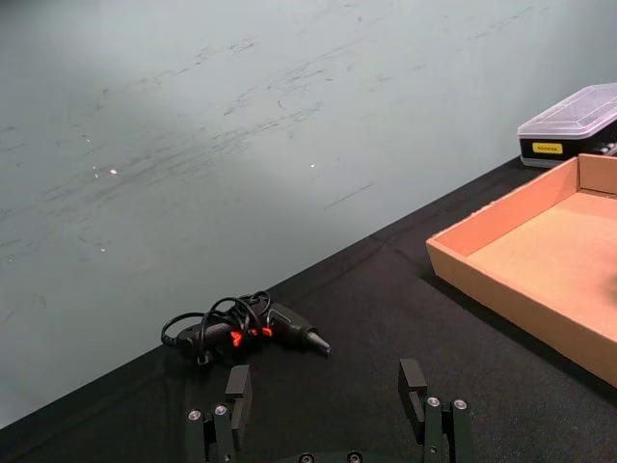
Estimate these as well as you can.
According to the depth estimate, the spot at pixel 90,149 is 24.0in from the camera.
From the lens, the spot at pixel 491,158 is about 33.7in away.
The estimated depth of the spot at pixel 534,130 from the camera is 18.6in.
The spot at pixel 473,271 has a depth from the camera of 12.0in.
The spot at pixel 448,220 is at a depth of 17.8in.
